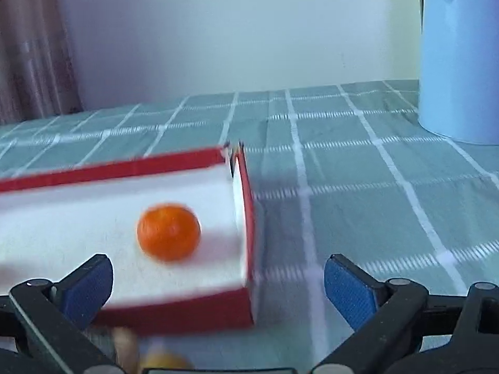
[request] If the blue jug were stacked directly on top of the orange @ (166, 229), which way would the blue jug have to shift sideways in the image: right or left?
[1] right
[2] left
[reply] 2
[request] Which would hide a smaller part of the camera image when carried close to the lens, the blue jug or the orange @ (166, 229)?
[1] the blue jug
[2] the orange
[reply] 2
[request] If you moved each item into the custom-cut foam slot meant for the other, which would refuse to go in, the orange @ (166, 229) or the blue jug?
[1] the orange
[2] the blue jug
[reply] 2
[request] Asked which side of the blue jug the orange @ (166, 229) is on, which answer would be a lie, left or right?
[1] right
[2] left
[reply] 1
